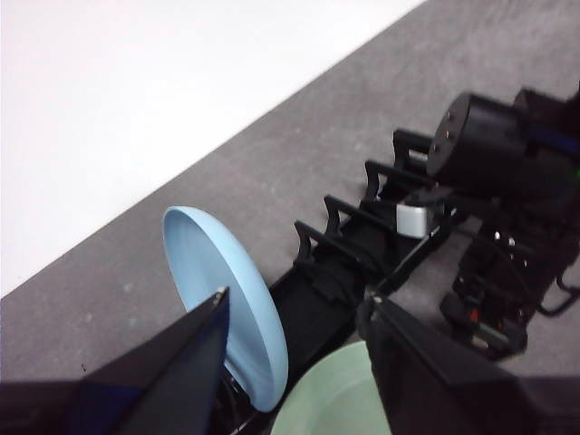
the green plate at (335, 399) above/below tool axis (wrist cam) = 0.228 meters down
hand lateral shift for the blue plate at (208, 260) = 0.089 meters left
the blue plate at (208, 260) distance along gripper axis = 0.265 meters
the green plate at (335, 399) horizontal offset from tool tip = 0.036 meters right
